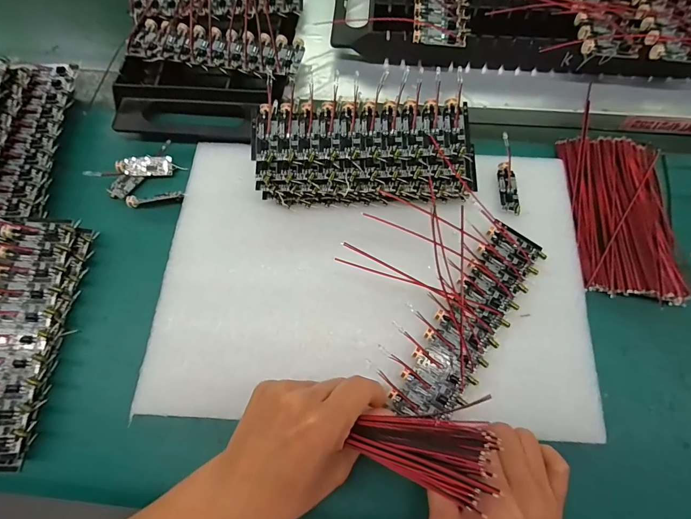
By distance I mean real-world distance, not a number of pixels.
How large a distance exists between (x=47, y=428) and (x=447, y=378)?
282 millimetres

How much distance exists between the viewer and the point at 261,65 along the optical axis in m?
0.320

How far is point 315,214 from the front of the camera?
0.996ft

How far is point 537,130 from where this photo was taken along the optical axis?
0.334 meters

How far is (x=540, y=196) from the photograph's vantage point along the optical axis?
30.3 centimetres

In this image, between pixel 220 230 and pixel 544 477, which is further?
pixel 220 230

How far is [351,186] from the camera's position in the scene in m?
0.281

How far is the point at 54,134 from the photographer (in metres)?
0.327

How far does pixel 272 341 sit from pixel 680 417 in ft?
0.950

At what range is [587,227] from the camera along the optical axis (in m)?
0.295

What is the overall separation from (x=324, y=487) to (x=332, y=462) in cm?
1.4

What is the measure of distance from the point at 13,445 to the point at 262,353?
0.163 meters

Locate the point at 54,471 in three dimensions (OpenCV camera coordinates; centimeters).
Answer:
(-20.6, 15.0, 27.7)

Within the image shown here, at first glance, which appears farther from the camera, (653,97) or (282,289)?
(653,97)

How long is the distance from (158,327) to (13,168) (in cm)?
18.5

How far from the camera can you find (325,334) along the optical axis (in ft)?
0.901

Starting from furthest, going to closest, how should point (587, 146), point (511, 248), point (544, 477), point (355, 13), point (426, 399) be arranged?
point (355, 13)
point (587, 146)
point (511, 248)
point (426, 399)
point (544, 477)

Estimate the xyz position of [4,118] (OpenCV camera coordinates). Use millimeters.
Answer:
(-286, -119, 319)

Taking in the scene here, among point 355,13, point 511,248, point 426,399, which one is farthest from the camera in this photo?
point 355,13

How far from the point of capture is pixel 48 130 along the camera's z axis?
32.6 cm

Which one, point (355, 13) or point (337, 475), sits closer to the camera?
point (337, 475)

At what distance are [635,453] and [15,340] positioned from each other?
43.2 centimetres

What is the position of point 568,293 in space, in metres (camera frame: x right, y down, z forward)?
(0.166, 0.025, 0.276)
